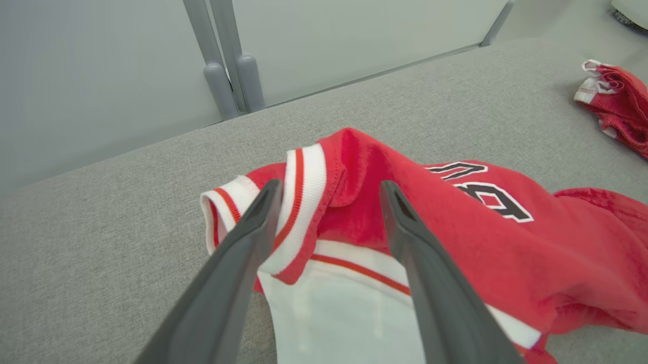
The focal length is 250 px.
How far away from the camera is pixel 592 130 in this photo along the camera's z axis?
305 mm

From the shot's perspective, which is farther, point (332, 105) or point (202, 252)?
point (332, 105)

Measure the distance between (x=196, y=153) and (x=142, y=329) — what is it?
0.15 m

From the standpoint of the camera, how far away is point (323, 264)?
0.454ft

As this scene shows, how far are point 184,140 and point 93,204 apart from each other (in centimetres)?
9.6

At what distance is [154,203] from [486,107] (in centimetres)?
37.9

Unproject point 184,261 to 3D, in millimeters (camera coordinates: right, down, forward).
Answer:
(-104, 66, 182)

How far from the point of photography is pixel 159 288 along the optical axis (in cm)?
17.1

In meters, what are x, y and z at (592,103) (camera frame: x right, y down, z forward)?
(0.357, -0.092, 0.308)

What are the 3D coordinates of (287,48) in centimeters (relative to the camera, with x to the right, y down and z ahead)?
(-8.0, -28.2, 55.3)

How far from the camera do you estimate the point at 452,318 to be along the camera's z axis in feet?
0.18

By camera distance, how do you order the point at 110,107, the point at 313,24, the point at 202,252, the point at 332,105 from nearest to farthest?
the point at 202,252 → the point at 332,105 → the point at 110,107 → the point at 313,24

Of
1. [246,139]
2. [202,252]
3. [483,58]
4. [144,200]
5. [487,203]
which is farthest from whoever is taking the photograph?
[483,58]

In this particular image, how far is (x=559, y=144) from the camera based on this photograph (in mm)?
281

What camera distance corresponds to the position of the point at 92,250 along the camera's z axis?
18.2 centimetres

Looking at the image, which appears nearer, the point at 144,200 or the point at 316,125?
the point at 144,200

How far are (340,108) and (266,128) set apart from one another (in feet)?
0.30

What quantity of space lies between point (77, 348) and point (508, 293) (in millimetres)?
256

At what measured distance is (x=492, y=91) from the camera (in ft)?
1.07

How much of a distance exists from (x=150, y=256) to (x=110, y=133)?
0.46 metres

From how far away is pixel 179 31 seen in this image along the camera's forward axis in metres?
0.42

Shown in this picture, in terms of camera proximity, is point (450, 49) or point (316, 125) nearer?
point (316, 125)

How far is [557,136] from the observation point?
0.29m
